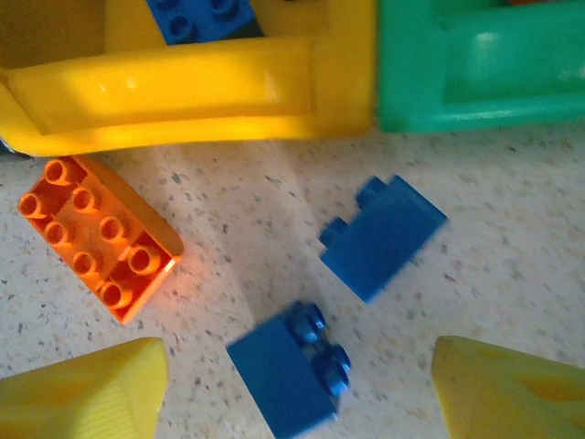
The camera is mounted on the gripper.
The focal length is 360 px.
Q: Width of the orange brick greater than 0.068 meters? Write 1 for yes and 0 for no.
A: 0
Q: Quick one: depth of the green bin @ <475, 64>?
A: 0.082 meters
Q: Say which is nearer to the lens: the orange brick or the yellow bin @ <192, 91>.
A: The yellow bin
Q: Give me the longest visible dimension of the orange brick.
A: 0.059 meters
